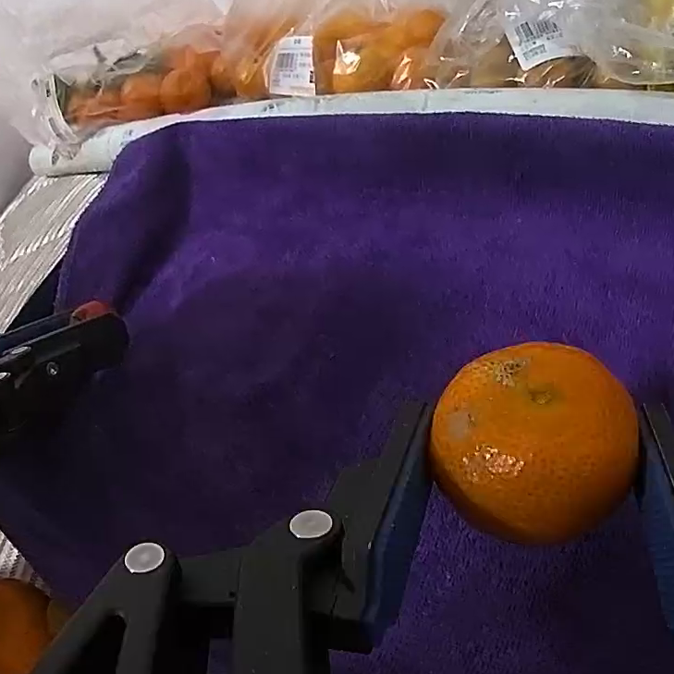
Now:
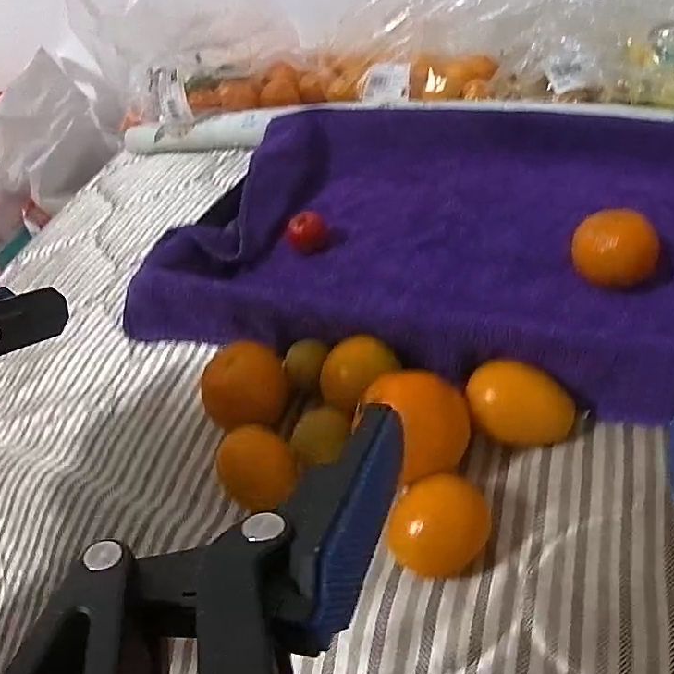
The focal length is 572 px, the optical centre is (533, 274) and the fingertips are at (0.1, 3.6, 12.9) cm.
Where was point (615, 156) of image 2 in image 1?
[609, 198]
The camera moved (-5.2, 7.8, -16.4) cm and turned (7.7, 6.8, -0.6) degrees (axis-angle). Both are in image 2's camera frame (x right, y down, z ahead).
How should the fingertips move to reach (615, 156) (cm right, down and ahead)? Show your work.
Match in image 1: (609, 198)
Lens distortion: small
Corrected for the turn = (609, 198) rotated by (-7.7, -6.8, 0.6) degrees = (541, 276)
Disparity in y = 276 - 156 = 120 px
Pixels from centre = 276 - 274 = 2 px
Depth = (focal length * move down - pixels from centre * move ahead) / disparity = (572 * 7.8 - 2 * (-16.4)) / 120 = (4461.6 - (-32.8)) / 120 = 4494.4 / 120 = 37.5 cm
Right of the camera ≈ 5.5 cm
Down from the camera ≈ -7.9 cm
Offset = (right, down, depth) - fingertips = (5.5, -7.9, 37.5) - (0.1, 3.6, 12.9) = (5.4, -11.5, 24.6) cm
Is that point where the fingertips would close? no
